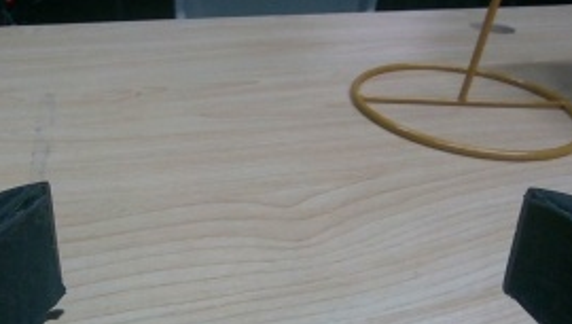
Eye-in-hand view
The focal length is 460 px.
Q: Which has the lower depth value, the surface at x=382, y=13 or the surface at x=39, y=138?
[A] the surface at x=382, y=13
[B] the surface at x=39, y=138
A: B
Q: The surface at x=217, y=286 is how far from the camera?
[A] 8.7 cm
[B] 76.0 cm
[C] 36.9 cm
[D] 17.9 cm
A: D
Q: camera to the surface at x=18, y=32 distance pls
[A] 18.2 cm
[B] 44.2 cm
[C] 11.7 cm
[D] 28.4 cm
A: B
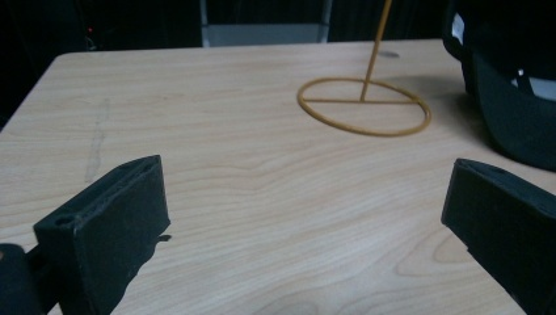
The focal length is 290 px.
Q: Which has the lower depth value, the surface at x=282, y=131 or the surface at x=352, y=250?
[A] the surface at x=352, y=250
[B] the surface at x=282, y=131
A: A
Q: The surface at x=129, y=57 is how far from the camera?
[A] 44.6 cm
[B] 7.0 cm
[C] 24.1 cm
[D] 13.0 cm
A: A
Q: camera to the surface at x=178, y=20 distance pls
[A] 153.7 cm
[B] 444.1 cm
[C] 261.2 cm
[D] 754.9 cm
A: A
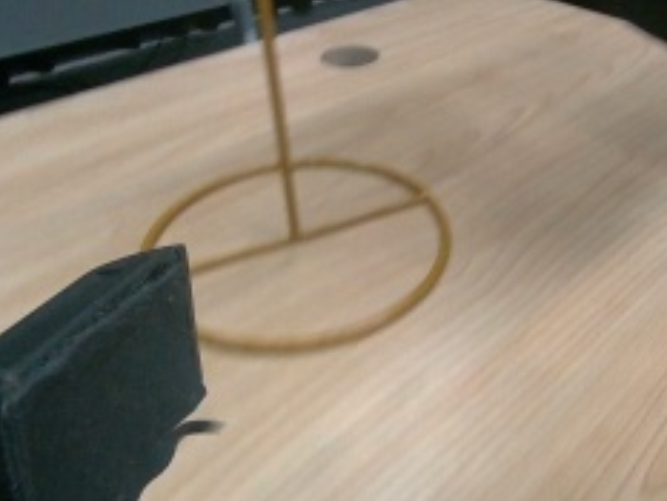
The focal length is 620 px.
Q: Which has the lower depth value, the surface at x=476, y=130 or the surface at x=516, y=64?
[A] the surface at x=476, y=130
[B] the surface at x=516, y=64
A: A
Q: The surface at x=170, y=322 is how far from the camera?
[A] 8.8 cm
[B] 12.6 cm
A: A
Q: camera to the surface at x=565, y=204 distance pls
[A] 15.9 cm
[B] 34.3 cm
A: B
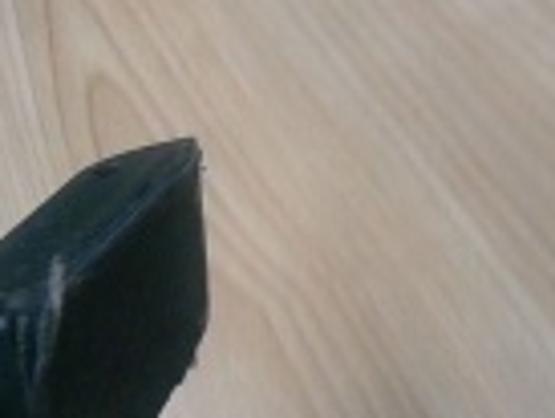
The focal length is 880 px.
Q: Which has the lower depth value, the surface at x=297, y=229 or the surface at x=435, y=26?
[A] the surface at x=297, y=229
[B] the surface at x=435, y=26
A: A
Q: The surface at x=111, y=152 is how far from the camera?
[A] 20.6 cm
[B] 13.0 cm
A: A
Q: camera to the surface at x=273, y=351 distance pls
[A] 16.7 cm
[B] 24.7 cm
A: A
